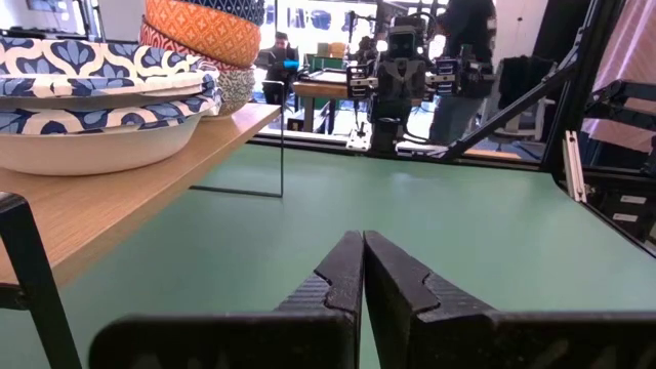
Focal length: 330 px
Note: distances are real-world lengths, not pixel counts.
The estimated distance from the point at (x=517, y=259) to the point at (x=373, y=174) is 36 centimetres.
The estimated distance from the point at (x=388, y=336) to the point at (x=615, y=297) is 47 centimetres.
The estimated distance from the point at (x=101, y=124) to the point at (x=21, y=45) is 16 centimetres.
Measured from the camera, the point at (x=517, y=259) is 45 centimetres away.
Relative to the camera, the point at (x=615, y=297) sits at a depth of 39 centimetres.
Measured from the camera, the point at (x=388, y=336) is 7 centimetres away.
